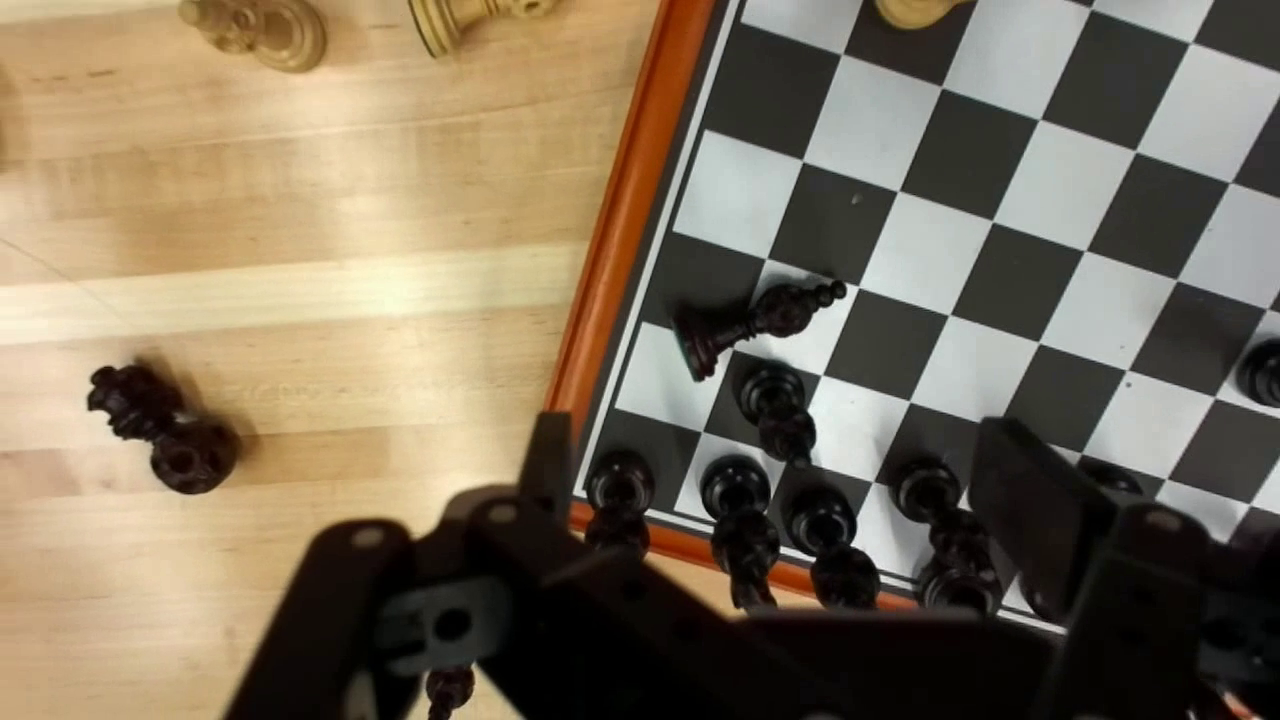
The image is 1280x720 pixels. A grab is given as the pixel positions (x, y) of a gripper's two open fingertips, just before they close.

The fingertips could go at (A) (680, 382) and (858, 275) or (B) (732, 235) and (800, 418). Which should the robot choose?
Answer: A

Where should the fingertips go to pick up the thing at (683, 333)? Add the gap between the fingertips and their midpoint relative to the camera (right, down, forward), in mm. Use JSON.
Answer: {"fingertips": [[735, 275], [783, 358]], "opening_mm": 40, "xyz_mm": [48, -17, 298]}

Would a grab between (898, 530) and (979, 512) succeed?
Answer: Yes

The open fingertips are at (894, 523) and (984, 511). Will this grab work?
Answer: Yes

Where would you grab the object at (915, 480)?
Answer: [[894, 536], [973, 489]]

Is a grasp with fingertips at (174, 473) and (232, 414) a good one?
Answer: Yes

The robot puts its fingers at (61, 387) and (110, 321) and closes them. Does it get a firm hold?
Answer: No

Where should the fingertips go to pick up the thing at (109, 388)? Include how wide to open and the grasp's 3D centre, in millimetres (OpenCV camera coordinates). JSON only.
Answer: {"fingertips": [[145, 455], [195, 391]], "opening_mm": 45, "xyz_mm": [-217, 29, 338]}

